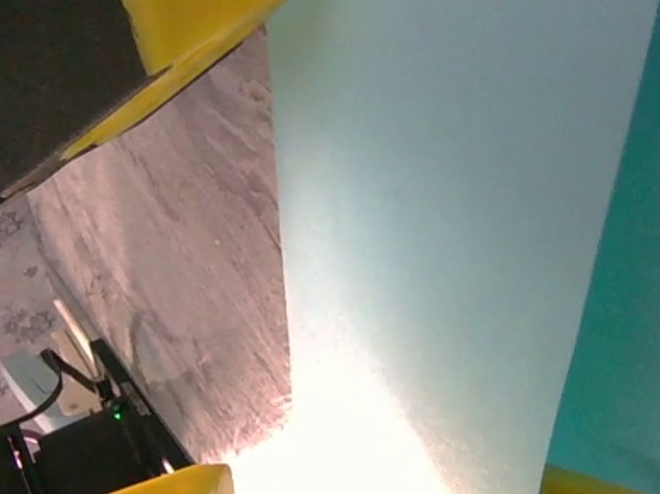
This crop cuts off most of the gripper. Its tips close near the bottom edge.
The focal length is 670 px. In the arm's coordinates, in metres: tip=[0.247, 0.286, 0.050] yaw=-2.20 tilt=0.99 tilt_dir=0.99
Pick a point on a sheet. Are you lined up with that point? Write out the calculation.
Sheet: pixel (471, 171)
Where the gripper would land if lowered vertically: (534, 395)
Gap right in the picture ≈ -0.018 m
Gap up in the picture ≈ 0.034 m
Picture right, in the arm's axes = (cos(yaw), sin(yaw)) = (cos(-2.20), sin(-2.20)) = (-0.589, -0.808)
Picture up, in the arm's axes = (-sin(yaw), cos(yaw)) = (0.808, -0.589)
Move = gap right × picture right + gap up × picture up = -0.018 × (-0.589, -0.808) + 0.034 × (0.808, -0.589) = (0.038, -0.005) m
Target = tip + move = (0.247, 0.286) + (0.038, -0.005) = (0.285, 0.281) m
Distance to move = √(0.038² + (-0.005)²) = 0.038 m
Lined up (within 0.02 m)? 0.038 ≥ 0.02, so no
